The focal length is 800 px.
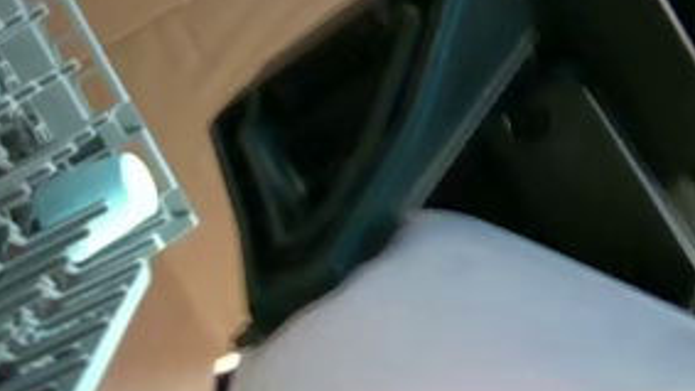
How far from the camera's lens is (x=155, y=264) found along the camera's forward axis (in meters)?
0.925

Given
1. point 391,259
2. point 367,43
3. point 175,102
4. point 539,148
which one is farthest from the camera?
point 175,102

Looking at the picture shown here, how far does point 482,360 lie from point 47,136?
2.254 ft

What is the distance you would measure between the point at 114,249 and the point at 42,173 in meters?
0.093

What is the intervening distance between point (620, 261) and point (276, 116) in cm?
7.6

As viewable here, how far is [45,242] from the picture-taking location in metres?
0.592

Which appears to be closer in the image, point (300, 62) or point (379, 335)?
point (379, 335)

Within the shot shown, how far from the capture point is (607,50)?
0.542 feet

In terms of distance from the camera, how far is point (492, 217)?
0.179 m

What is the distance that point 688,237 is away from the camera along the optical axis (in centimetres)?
17.1

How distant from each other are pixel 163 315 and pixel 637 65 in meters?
0.764

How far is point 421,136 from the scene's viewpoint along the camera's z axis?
0.408ft

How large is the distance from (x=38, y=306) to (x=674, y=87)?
1.676ft

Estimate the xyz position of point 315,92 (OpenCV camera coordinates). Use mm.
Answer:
(-6, -19, 152)

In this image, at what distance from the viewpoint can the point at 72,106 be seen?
2.360 feet

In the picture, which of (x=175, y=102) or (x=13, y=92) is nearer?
(x=13, y=92)

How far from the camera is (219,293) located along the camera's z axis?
38.97 inches

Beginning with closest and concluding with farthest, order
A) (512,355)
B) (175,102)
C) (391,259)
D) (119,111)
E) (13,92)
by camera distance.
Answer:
(512,355)
(391,259)
(13,92)
(119,111)
(175,102)

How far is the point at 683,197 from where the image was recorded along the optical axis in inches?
6.78

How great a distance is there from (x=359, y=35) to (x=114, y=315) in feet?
1.588

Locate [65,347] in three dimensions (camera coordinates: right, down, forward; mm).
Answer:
(-201, 108, 541)

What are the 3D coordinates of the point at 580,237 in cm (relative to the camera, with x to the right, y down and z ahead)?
(4.7, 0.9, 17.3)

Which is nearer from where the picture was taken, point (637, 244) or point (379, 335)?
point (379, 335)
